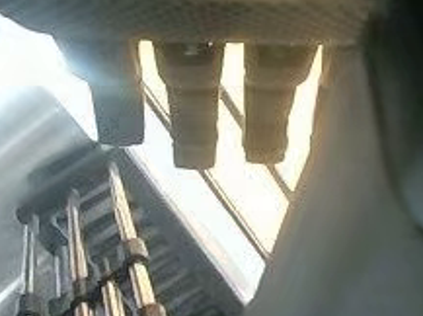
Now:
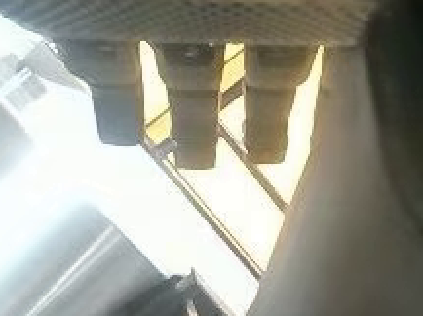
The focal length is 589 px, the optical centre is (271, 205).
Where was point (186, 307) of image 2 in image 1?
[109, 168]
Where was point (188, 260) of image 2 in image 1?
hidden
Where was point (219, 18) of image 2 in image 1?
on the gripper
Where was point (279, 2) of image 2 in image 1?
on the gripper
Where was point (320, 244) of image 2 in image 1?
on the gripper
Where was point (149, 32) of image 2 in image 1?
on the gripper
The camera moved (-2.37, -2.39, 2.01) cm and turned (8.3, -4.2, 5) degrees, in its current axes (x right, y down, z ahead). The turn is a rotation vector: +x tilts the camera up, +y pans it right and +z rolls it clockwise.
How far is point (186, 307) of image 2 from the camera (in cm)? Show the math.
In image 1: (109, 168)
Lens distortion: small
With the camera's turn undone = (109, 168) rotated by (-8.3, 4.2, -5) degrees = (155, 266)
Parallax in y = 266 - 307 = -41 px
Pixels from centre = 266 - 205 = 61 px
Depth = (focal length * move down - pixels from centre * move ahead) / parallax = (589 * (-2.39) - 61 * 2.01) / (-41) = (-1407.71 - 122.61) / (-41) = -1530.32 / (-41) = 37.3 cm
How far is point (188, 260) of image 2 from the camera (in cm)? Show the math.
In image 1: hidden, so can't triangulate
Depth: about 42.9 cm
